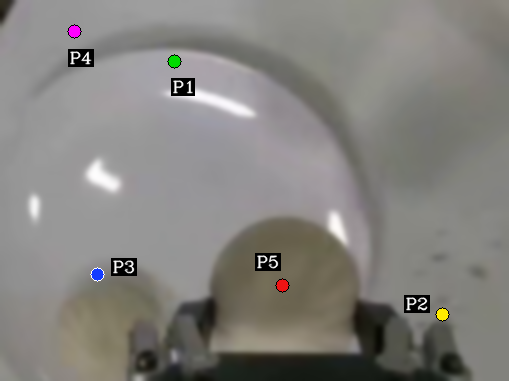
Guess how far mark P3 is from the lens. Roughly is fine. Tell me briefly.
Mark P3 lies at roughly 39 cm from the camera.
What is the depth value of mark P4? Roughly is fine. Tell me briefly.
From where the picture was taken, mark P4 is about 37 cm away.
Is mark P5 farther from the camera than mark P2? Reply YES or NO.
NO
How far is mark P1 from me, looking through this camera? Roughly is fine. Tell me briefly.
In this image, the depth of mark P1 is roughly 36 cm.
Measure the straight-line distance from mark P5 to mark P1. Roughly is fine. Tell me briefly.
Measured in 3D, the distance from mark P5 to mark P1 is 21 cm.
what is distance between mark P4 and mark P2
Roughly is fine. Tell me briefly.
The actual distance between mark P4 and mark P2 is close to 40 cm.
